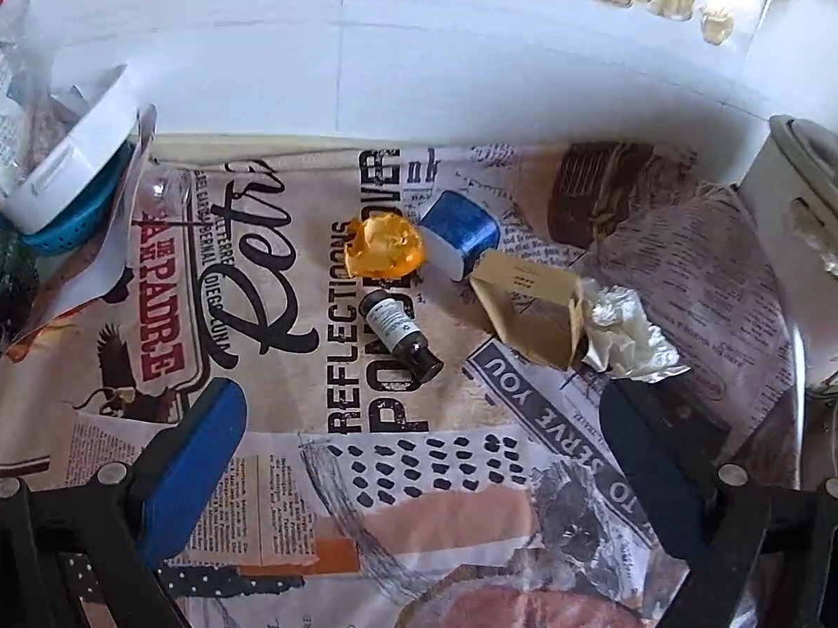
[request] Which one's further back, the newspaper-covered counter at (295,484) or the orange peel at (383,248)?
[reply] the orange peel
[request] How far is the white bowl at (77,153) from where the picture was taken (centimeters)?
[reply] approx. 23.5 centimeters
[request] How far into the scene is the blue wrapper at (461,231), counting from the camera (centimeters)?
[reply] approx. 32.4 centimeters
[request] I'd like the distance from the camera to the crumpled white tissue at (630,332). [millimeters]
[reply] approx. 294 millimeters
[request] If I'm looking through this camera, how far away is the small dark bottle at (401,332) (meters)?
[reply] approx. 0.290 meters
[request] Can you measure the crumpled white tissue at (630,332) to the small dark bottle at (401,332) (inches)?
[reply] approx. 6.7 inches
